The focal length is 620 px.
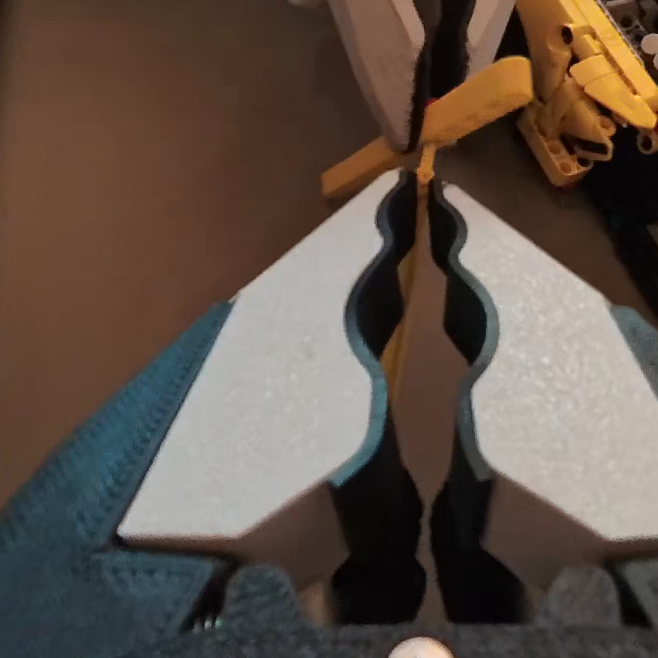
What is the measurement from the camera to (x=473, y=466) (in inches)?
2.85

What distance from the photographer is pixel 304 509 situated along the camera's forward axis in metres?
0.071

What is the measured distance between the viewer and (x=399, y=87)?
14.1cm

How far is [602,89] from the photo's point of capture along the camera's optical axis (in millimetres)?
174

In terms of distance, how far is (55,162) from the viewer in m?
0.205

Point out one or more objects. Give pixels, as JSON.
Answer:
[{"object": "thin yellow axle", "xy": [405, 320]}]

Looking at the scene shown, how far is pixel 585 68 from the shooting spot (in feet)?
0.578

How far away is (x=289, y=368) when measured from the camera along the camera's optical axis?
0.288 ft

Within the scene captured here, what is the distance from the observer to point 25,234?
0.644 feet

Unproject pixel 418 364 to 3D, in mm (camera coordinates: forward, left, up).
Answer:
(195, -30, -10)
